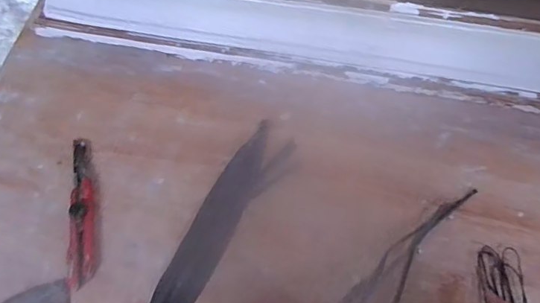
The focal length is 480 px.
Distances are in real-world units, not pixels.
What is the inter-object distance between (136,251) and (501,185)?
0.452 meters

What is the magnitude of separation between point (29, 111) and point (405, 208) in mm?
518

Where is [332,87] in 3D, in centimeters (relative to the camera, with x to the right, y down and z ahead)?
(8.8, -8.9, 67.4)

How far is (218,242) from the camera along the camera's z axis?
0.585 meters

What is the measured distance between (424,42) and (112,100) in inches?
16.80

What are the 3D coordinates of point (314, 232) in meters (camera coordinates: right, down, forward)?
(0.055, 0.099, 0.588)

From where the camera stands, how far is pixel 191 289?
1.847 ft

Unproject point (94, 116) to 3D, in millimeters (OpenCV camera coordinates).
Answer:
(-238, -48, 671)

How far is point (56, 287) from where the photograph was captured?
57.6cm

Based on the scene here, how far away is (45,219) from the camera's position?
0.605m

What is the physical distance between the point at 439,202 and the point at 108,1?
1.739 ft

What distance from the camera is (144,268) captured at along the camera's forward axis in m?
0.578

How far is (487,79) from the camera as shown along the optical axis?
0.618 meters

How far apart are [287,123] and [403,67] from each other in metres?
0.168

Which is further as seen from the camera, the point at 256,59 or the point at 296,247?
the point at 256,59

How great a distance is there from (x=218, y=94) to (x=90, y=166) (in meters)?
0.193

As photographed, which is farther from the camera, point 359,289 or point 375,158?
point 375,158

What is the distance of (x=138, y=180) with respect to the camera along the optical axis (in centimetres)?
62.8

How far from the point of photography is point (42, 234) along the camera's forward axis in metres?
0.598

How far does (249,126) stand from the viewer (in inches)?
25.69
